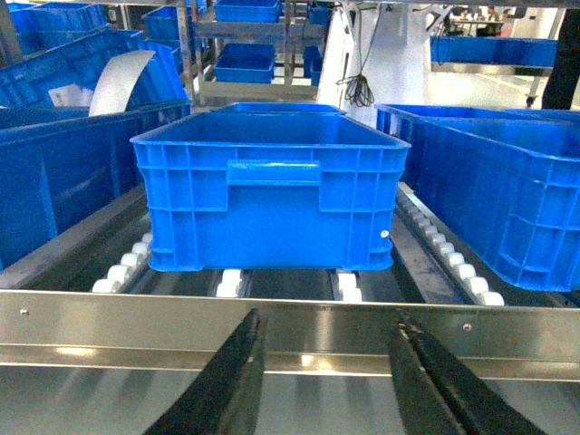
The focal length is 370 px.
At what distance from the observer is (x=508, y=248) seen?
0.458 meters

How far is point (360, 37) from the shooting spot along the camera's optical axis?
4.867 ft

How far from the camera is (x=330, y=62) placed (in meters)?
1.598

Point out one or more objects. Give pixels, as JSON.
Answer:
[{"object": "shelf", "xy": [290, 327]}]

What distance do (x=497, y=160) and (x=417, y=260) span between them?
0.170m

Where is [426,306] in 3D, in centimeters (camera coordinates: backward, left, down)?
(-37.5, -13.3, 8.3)

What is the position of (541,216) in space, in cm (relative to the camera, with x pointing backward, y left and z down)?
(-41.2, -27.8, -1.1)

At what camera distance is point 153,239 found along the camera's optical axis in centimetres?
44.2

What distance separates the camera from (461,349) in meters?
0.398

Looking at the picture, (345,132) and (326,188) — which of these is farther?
(345,132)

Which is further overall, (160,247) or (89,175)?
(89,175)

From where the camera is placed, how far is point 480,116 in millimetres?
1097

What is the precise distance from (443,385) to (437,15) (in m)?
1.707

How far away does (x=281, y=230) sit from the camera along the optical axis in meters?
0.448

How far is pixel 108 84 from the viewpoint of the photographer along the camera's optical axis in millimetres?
729

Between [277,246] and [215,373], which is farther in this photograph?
[277,246]

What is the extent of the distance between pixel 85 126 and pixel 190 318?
0.378 m

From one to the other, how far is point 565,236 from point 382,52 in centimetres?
129.9
